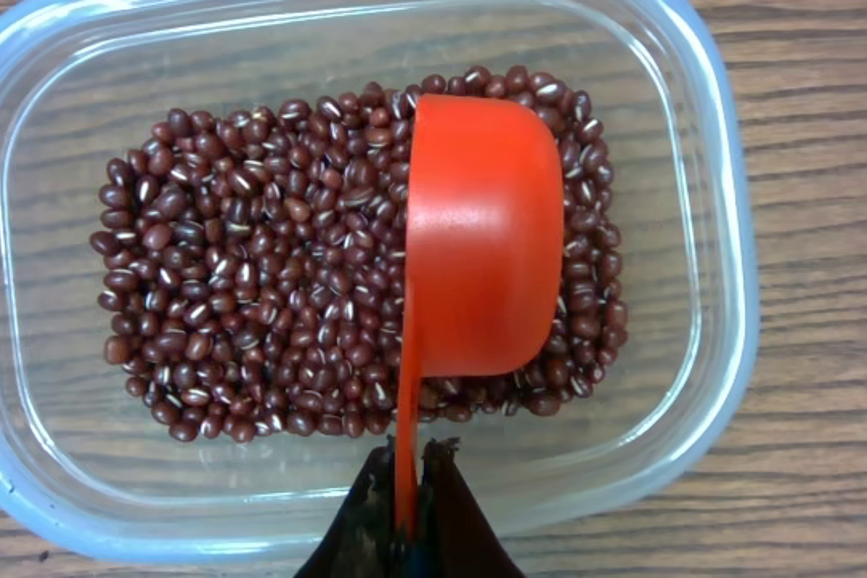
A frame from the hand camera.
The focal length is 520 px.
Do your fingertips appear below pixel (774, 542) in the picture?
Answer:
No.
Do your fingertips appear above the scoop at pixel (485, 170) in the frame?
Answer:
No.
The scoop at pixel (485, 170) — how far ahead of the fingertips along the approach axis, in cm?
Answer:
Around 2.2 cm to go.
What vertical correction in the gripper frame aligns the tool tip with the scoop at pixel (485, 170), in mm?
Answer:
Shift 51 mm up.
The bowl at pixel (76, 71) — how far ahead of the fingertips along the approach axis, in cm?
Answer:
Around 11.5 cm to go.
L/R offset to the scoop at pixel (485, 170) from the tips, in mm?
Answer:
About 11 mm to the right, I think.
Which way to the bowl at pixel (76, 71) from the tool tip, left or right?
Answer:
From what I can see, left.
